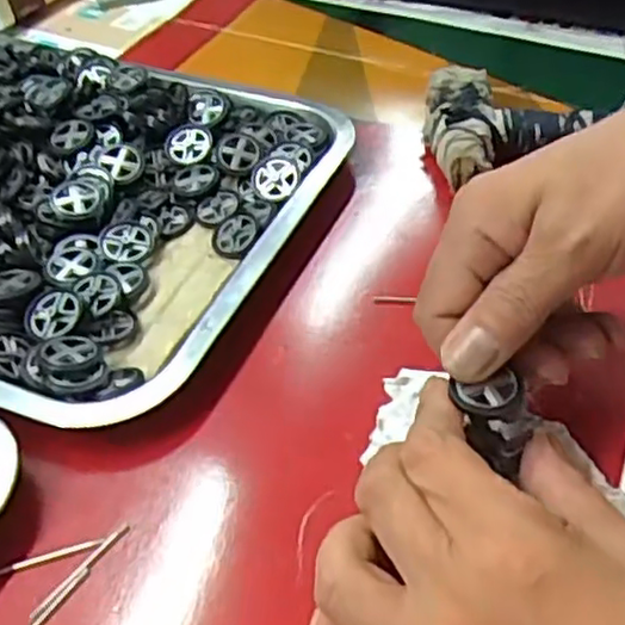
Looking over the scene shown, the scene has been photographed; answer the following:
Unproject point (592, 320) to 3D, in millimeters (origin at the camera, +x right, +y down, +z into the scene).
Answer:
(113, 3, 314)

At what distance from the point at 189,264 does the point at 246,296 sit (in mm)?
52

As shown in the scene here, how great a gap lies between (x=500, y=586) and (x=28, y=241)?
11.35 inches

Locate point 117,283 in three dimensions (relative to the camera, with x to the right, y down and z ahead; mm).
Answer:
(-95, -15, 402)

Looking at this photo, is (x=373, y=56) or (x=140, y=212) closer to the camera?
(x=140, y=212)

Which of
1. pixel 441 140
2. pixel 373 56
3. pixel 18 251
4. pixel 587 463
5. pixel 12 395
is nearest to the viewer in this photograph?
pixel 587 463

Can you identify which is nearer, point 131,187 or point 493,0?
point 131,187

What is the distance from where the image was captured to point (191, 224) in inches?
17.53

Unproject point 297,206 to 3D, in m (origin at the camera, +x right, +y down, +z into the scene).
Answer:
(-0.007, -0.056, 0.422)

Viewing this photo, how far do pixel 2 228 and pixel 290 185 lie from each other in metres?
0.149

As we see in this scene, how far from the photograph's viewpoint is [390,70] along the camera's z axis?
1.807 ft

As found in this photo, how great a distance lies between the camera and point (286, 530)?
31.3cm

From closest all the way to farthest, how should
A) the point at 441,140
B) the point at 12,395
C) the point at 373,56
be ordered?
the point at 12,395 → the point at 441,140 → the point at 373,56

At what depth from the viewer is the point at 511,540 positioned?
0.748 ft

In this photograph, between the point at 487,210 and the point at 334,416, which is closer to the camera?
the point at 487,210

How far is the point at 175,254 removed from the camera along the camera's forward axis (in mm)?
429

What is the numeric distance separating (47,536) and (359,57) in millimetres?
379

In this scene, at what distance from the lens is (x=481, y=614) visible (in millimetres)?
227

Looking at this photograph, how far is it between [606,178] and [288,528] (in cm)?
17.7

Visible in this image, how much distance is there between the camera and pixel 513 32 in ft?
1.893

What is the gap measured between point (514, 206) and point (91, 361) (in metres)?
0.195

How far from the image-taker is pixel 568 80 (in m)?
0.552

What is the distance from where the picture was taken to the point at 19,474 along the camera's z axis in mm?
331
